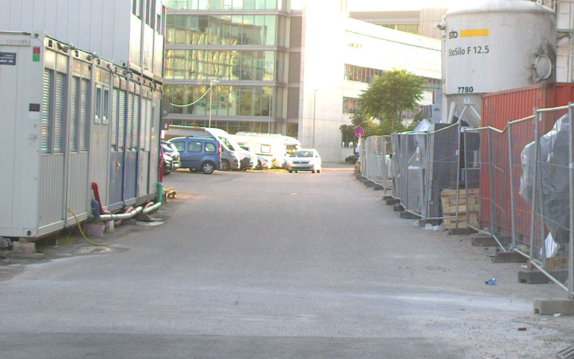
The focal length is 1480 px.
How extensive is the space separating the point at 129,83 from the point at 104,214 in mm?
3647

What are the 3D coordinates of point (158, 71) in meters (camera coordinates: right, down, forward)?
(-2.86, -2.39, 32.97)

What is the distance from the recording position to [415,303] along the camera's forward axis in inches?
607

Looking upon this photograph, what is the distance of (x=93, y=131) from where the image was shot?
24.0 meters

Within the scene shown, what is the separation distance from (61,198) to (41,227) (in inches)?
38.2

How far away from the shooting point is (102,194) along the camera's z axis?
2511cm

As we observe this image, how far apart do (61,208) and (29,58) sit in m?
2.33

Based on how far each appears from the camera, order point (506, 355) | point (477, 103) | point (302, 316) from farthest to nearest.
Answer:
point (477, 103) → point (302, 316) → point (506, 355)

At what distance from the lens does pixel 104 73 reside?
82.1 ft

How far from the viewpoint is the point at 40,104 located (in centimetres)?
2033

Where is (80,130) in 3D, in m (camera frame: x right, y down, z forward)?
(-3.15, -0.75, 22.63)

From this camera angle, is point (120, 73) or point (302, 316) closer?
point (302, 316)

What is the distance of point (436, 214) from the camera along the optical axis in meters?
31.5

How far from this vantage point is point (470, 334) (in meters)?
12.5

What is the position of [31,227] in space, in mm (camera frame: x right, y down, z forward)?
(-3500, 660, 20379)

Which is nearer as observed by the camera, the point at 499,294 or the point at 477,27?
the point at 499,294

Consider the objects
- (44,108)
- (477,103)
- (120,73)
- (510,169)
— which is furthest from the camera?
(477,103)

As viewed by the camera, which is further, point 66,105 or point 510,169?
point 510,169

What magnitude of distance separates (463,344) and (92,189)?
13.3 metres

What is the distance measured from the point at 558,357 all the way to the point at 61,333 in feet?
13.4

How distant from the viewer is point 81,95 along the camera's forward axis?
22566 mm

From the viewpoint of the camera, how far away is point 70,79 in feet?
71.1

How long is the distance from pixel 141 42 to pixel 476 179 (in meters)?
7.49
